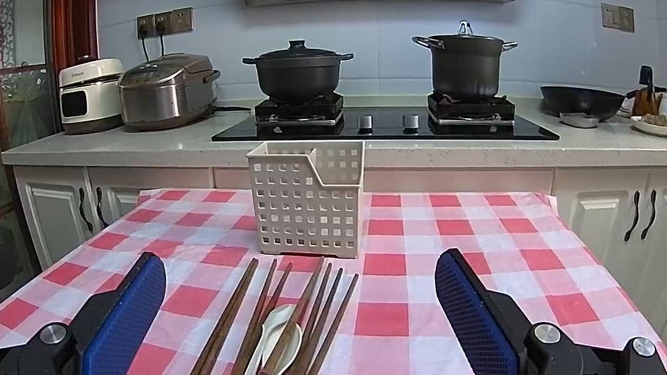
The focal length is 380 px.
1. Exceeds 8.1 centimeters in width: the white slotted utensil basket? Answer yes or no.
Yes.
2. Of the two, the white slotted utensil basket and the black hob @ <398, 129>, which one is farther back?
The black hob.
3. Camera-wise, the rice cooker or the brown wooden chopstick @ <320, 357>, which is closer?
The brown wooden chopstick.
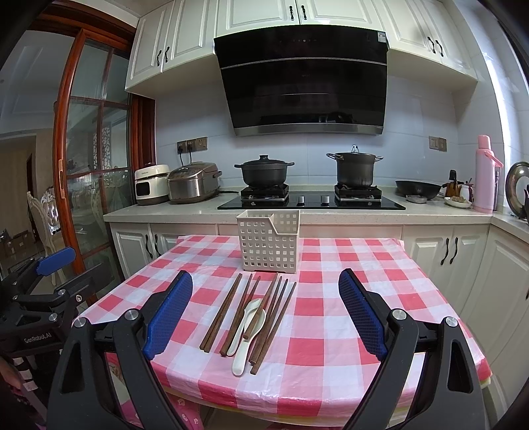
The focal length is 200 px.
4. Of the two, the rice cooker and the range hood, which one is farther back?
The rice cooker.
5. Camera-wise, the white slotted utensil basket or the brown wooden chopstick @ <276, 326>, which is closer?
The brown wooden chopstick.
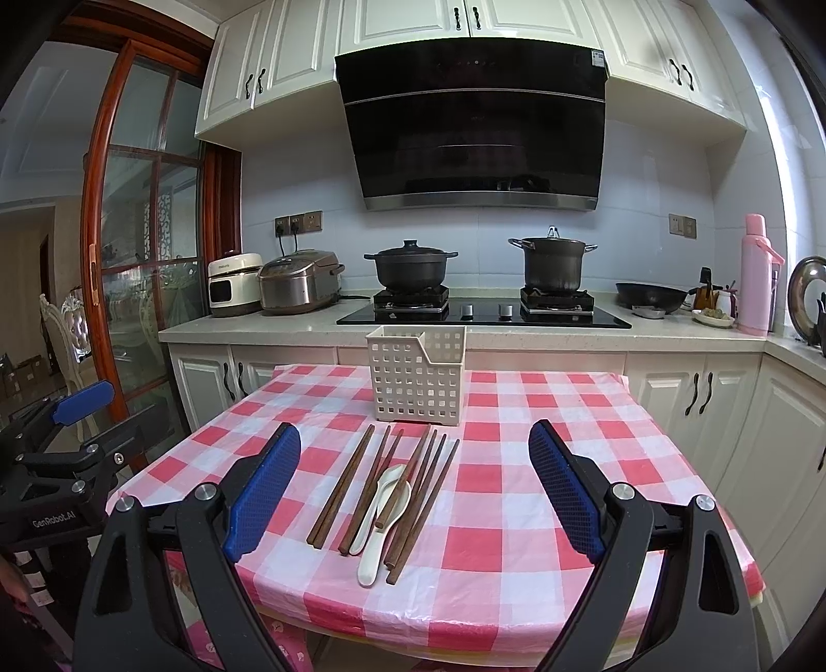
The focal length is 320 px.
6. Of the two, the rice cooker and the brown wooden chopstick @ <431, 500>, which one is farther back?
The rice cooker.
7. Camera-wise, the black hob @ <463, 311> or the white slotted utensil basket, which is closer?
The white slotted utensil basket.
